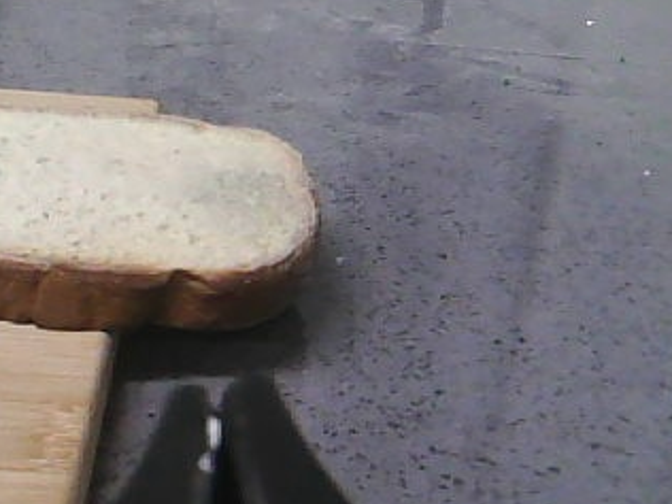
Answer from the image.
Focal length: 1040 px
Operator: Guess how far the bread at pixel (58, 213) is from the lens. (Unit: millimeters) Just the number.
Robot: 278
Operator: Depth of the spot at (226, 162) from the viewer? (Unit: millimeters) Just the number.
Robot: 321
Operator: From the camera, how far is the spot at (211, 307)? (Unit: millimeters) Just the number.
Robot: 264
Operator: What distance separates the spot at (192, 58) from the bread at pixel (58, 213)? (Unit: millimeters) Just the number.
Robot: 245
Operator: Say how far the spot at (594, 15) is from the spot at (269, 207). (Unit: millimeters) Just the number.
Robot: 411
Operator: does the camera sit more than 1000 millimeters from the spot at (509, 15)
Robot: no
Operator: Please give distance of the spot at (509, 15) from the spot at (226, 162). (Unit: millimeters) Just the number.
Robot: 357
